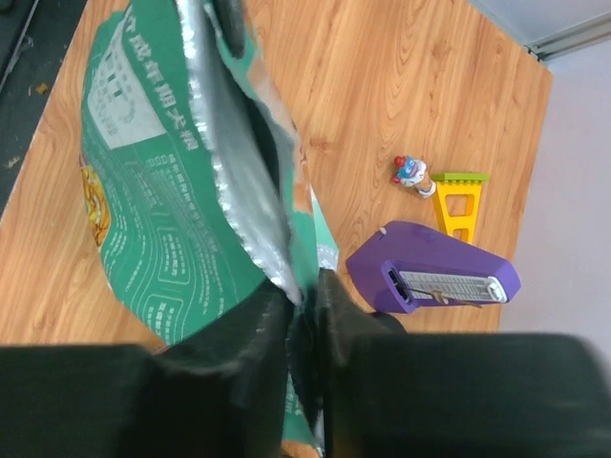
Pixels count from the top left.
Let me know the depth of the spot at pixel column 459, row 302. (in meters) 0.449 m.
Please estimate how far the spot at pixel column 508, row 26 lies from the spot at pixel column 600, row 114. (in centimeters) 22.6 cm.
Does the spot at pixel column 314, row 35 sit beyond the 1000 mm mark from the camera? No.
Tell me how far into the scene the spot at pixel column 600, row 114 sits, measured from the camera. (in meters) 0.648 m.
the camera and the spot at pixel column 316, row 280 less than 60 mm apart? No.
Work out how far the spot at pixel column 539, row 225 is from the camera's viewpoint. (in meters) 0.681 m.
